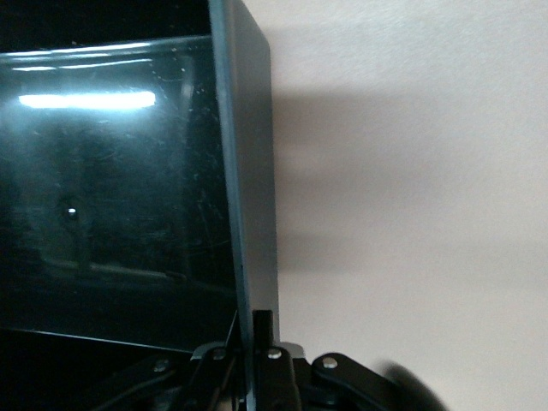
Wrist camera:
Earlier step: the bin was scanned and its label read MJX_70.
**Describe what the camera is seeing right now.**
A dark, glossy panel with a grey edge fills the left side, and a plain pale surface with soft shadows fills the right. Black gripper parts with metal screws reach in from the bottom, on both sides of the grey edge.

**Camera distance of the spot at 461,388, in inches? Leave out the unit.**
10.2

**Which is farther from the spot the photo was taken from, the spot at 241,225 or the spot at 151,96?**
spot at 151,96

**Please report the distance between the lens and the point seen at 248,197. (Unit: inches) Leave out the unit.**
4.8

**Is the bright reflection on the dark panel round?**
No, it's a long, narrow strip.

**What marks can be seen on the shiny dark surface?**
It has fine scratches and small specks, along with bright reflections.

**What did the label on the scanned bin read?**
MJX_70

